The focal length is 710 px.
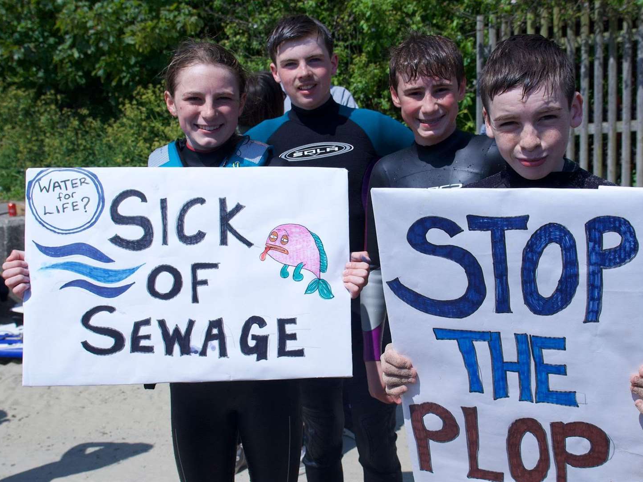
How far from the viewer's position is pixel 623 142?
6534 mm

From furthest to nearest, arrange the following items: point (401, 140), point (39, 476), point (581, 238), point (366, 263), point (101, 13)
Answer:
point (101, 13), point (39, 476), point (401, 140), point (366, 263), point (581, 238)

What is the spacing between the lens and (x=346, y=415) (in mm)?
4092

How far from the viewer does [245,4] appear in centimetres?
1010

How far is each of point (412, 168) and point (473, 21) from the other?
620cm

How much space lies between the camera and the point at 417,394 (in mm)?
1828

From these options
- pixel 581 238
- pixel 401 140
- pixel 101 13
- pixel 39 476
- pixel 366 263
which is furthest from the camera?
pixel 101 13

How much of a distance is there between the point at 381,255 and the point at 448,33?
674cm

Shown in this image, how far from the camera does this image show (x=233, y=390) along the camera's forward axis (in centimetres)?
230

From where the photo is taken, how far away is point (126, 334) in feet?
7.24

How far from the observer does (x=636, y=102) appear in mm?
6512

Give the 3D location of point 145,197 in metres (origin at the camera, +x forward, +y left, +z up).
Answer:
(2.22, 0.54, 0.13)

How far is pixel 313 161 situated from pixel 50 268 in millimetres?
1010

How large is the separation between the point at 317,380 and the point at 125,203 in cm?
100

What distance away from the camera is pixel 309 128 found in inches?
109

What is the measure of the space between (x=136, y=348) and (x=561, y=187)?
133 cm

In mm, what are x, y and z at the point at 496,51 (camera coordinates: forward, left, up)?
(1923, -481, 520)

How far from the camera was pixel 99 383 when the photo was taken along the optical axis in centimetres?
221

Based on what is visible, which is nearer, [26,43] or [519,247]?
[519,247]

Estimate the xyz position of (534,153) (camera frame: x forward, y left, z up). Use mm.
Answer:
(1714, -522, 214)

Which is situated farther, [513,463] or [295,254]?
[295,254]

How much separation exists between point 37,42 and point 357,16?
6611mm

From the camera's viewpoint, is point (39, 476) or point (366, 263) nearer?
point (366, 263)
